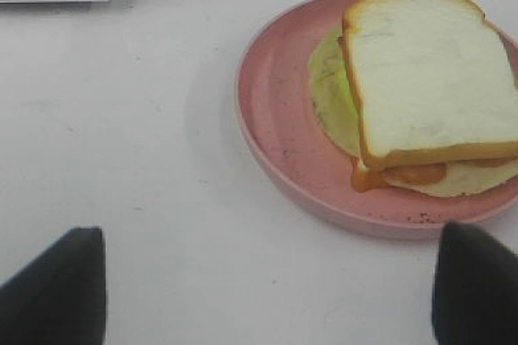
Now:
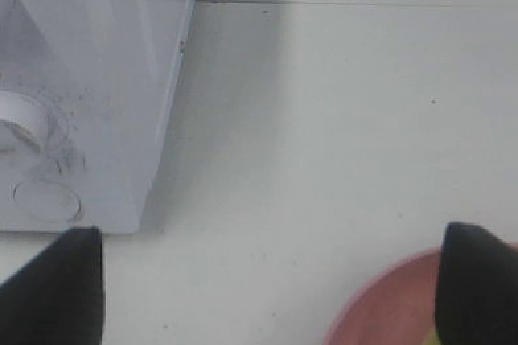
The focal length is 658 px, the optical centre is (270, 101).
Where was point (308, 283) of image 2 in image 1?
[240, 32]
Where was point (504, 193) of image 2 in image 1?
out of view
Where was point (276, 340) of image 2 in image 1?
[218, 63]
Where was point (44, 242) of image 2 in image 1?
[42, 16]
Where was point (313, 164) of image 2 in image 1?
out of view
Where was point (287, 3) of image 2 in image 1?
out of view
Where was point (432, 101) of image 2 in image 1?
out of view
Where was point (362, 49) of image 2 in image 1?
out of view
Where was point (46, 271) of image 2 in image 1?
on the gripper
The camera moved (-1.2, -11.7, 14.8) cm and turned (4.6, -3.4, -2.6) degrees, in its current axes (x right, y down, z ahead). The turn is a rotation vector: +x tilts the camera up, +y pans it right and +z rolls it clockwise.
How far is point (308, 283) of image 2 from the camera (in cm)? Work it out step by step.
In image 1: (240, 32)
Lens distortion: small
With the camera's turn undone = (240, 32) rotated by (-4.6, 3.4, 2.6) degrees = (281, 85)
Parallax in y = 85 - 283 = -198 px
Pixels from centre = 85 - 101 = -16 px
Depth = (focal length × move down - pixels from centre × move ahead) / parallax = (658 × (-11.7) - (-16) × 14.8) / (-198) = (-7698.6 - (-236.8)) / (-198) = -7461.8 / (-198) = 37.7 cm
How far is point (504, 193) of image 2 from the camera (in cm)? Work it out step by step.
In image 1: out of view, so can't triangulate
Depth ≈ 42.4 cm
